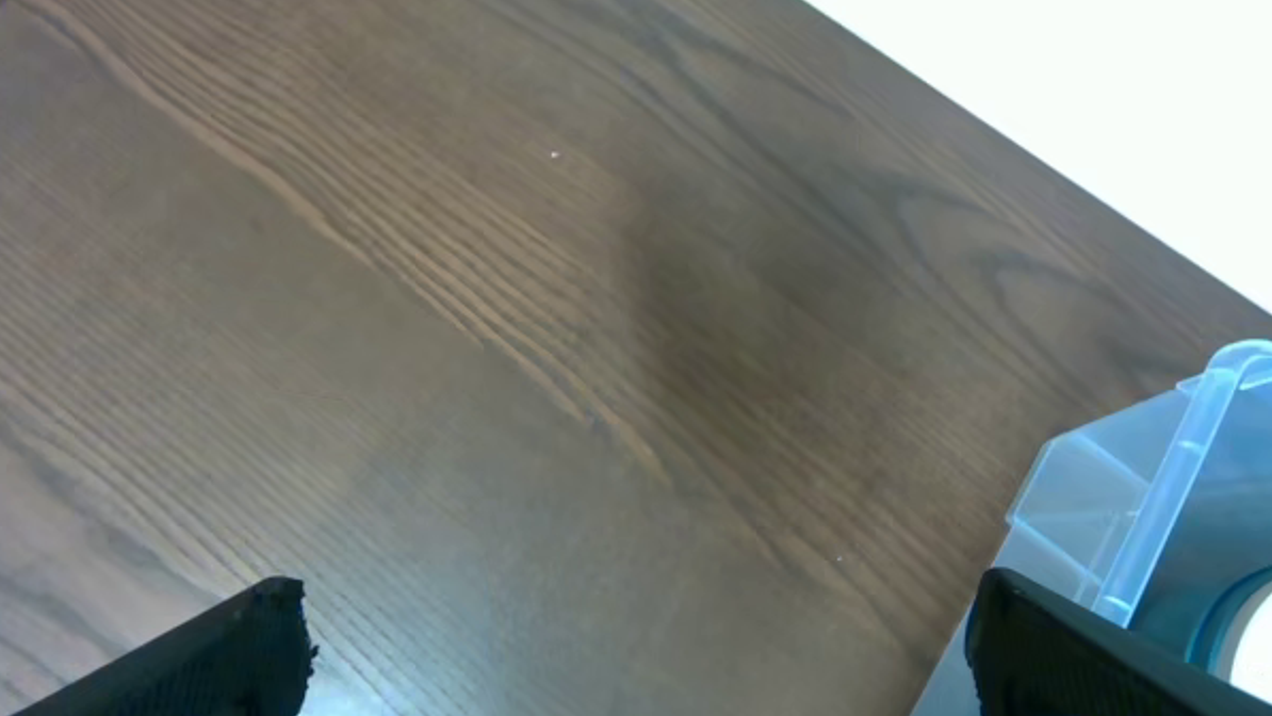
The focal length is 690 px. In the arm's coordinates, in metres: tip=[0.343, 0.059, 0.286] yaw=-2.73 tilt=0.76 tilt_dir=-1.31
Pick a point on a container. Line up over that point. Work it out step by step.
Container: at (1158, 510)
Spot straight below the gripper: (539, 582)
Gap right in the image ≈ 0.248 m
Gap up in the image ≈ 0.031 m
Image right, in the arm's axes = (cos(yaw), sin(yaw)) = (cos(-2.73), sin(-2.73)) = (-0.916, -0.400)
Image up, in the arm's axes = (-sin(yaw), cos(yaw)) = (0.400, -0.916)
Move = gap right · image right + gap up · image up = 0.248 · (-0.916, -0.400) + 0.031 · (0.400, -0.916) = (-0.215, -0.128) m
Goal = tip + move = (0.343, 0.059) + (-0.215, -0.128) = (0.128, -0.069) m
Length of the move = √((-0.215)² + (-0.128)²) = 0.250 m
Lined up to begin with (within 0.02 m)? 0.250 ≥ 0.02, so no
